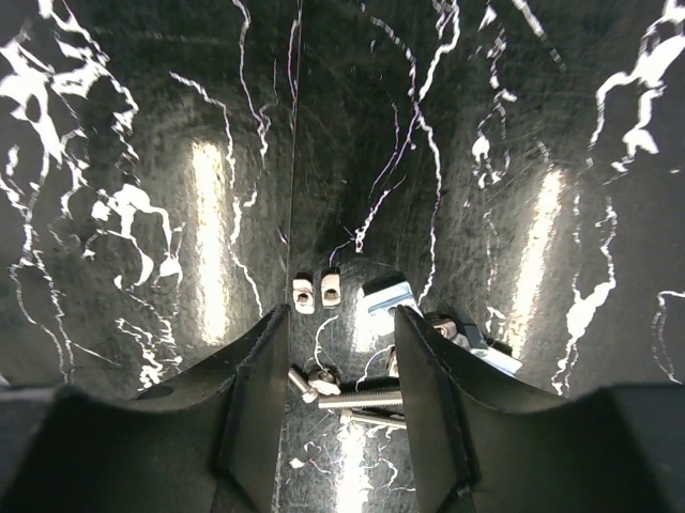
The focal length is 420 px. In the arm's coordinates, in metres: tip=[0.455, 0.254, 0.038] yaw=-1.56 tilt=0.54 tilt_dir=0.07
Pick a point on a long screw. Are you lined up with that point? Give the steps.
Long screw: at (389, 398)
Spot straight below the gripper: (344, 289)
Error right in the image ~ 0.019 m
Error up in the image ~ -0.054 m
Image right, in the arm's axes = (cos(yaw), sin(yaw)) = (cos(-1.56), sin(-1.56)) = (0.011, -1.000)
Image up, in the arm's axes = (-sin(yaw), cos(yaw)) = (1.000, 0.011)
Move = error right * image right + error up * image up = 0.019 * (0.011, -1.000) + (-0.054) * (1.000, 0.011) = (-0.054, -0.020) m
Target = tip + move = (0.455, 0.254) + (-0.054, -0.020) = (0.401, 0.234) m
Length of the move = sqrt((-0.054)**2 + (-0.020)**2) = 0.058 m
Lined up (within 0.02 m)? 0.058 >= 0.02, so no
